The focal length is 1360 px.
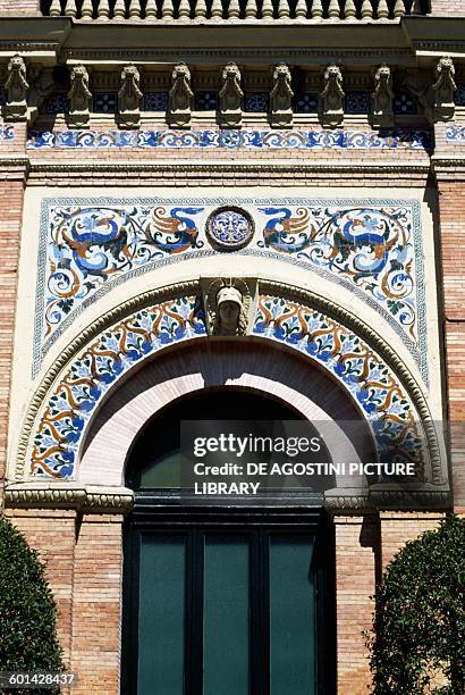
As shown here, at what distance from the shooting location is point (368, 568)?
15438 mm

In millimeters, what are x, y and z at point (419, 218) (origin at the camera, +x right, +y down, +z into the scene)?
(2280, -1573, 16672)

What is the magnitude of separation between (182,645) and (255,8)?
7.96m

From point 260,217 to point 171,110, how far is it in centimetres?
181

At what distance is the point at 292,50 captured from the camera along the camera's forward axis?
17000mm

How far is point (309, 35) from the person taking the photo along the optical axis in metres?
17.0

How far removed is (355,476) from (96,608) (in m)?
3.31

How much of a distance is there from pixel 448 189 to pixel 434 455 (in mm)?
3335

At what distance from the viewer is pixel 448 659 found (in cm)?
1364

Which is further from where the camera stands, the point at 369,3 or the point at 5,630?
the point at 369,3

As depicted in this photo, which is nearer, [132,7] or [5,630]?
[5,630]

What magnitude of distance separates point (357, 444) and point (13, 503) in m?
4.02

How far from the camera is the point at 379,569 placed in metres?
15.3

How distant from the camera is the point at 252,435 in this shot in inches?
643

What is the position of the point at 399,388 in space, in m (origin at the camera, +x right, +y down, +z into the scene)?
(1.95, 0.48, 15.94)

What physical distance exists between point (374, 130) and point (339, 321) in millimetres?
2590

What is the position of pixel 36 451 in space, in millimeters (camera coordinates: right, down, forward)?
(-2252, 1194, 15703)

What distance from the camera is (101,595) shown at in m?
15.4

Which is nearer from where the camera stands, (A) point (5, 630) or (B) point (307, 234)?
(A) point (5, 630)

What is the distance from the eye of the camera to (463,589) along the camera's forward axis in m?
13.8

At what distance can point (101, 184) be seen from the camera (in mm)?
16781
